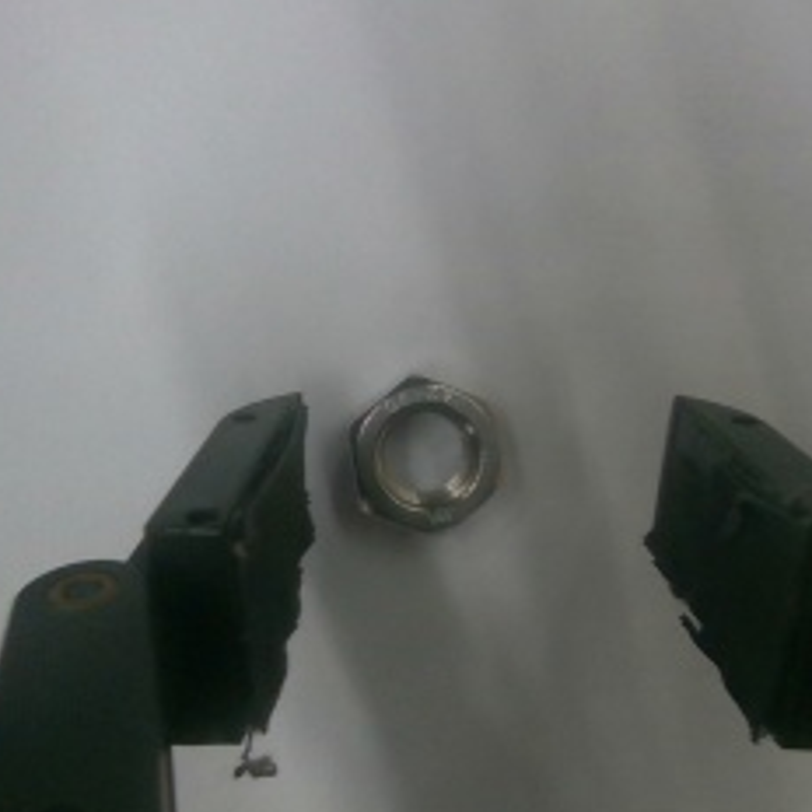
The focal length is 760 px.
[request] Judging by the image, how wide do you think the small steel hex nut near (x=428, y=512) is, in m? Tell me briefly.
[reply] The true width of the small steel hex nut near (x=428, y=512) is 0.021 metres.
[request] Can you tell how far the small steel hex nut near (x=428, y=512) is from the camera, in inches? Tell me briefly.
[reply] The camera sees the small steel hex nut near (x=428, y=512) at a depth of 4.3 inches.
